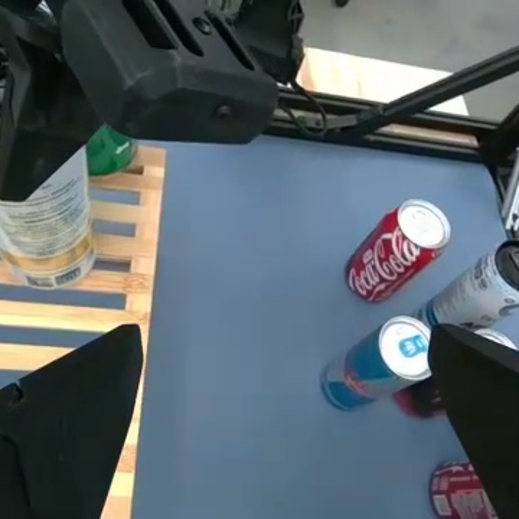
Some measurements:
* **the red cola can near 404,244 grasp width (millimeters):** 58
* **approx. length of the red cola can near 404,244 (millimeters):** 126
* **the red cola can near 404,244 depth from viewpoint (millimeters):** 433
